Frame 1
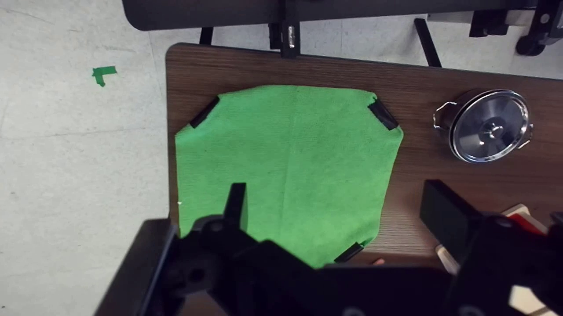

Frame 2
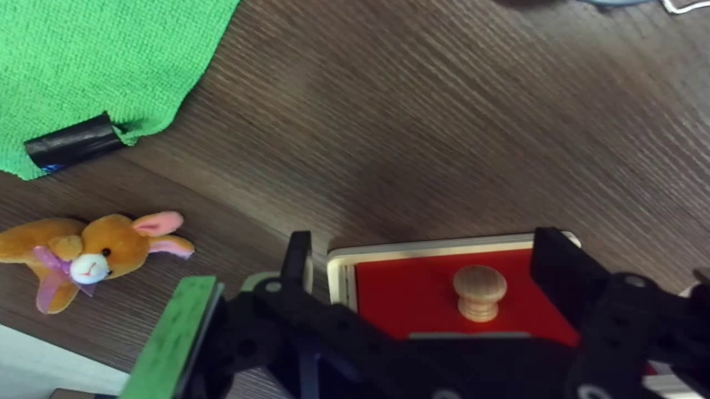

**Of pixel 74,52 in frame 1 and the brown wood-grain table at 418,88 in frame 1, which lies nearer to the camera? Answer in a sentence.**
Of pixel 74,52 in frame 1 and the brown wood-grain table at 418,88 in frame 1, the lower depth value goes to the brown wood-grain table at 418,88 in frame 1.

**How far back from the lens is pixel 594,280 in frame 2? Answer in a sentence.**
Pixel 594,280 in frame 2 is at a depth of 12.5 cm.

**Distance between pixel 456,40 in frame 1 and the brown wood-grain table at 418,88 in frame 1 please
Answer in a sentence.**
The 3D distance between pixel 456,40 in frame 1 and the brown wood-grain table at 418,88 in frame 1 comes to 88.0 cm.

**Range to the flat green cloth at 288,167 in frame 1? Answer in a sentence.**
Seen from the camera, the flat green cloth at 288,167 in frame 1 lies at a depth of 45.6 cm.

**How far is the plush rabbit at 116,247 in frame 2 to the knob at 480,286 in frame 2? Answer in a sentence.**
The distance from the plush rabbit at 116,247 in frame 2 to the knob at 480,286 in frame 2 is 18.9 cm.

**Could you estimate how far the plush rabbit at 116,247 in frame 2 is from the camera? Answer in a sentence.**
The photo places the plush rabbit at 116,247 in frame 2 at a depth of 21.6 cm.

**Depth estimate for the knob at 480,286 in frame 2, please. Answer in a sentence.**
The knob at 480,286 in frame 2 is at a depth of 19.9 cm.

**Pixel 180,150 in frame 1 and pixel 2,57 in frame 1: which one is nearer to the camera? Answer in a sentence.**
Of pixel 2,57 in frame 1 and pixel 180,150 in frame 1, the one nearer the lens is pixel 180,150 in frame 1.

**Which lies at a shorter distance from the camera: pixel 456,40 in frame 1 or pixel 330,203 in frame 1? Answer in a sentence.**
Comparing how far pixel 456,40 in frame 1 and pixel 330,203 in frame 1 are from the camera, the nearer is pixel 330,203 in frame 1.

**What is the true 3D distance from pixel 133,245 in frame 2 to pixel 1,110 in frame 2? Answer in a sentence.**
Measured in 3D, the distance from pixel 133,245 in frame 2 to pixel 1,110 in frame 2 is 9.0 cm.

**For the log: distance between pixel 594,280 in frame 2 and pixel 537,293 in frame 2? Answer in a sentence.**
The segment joining pixel 594,280 in frame 2 and pixel 537,293 in frame 2 has a length of 9.3 cm.

